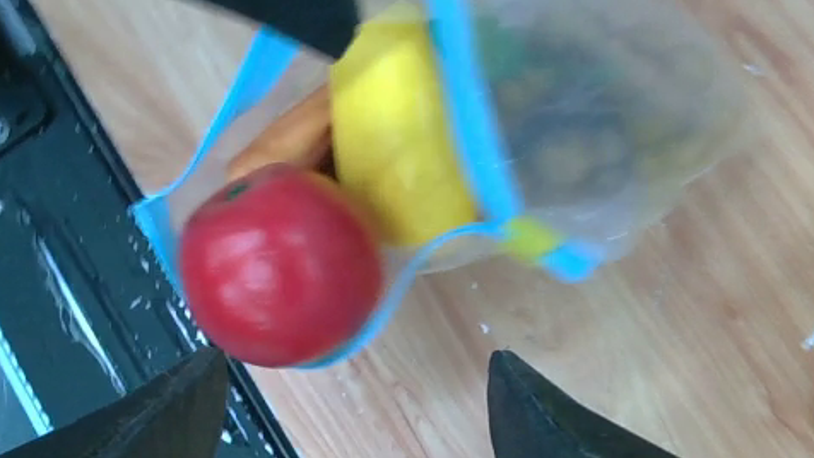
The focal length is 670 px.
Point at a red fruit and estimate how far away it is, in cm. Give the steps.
Pixel: (279, 257)
Endpoints: (220, 190), (337, 346)
Apparent size = sqrt((337 - 220)**2 + (346 - 190)**2) = 195 px
Physical size ~ 7.5 cm
Distance from the camera = focal length * physical size / apparent size = 670 * 7.5 / 195 = 25.8 cm
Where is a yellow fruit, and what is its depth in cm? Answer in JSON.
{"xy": [390, 125], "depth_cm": 27.5}
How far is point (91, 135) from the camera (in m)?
0.443
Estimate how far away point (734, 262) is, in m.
0.379
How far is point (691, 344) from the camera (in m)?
0.379
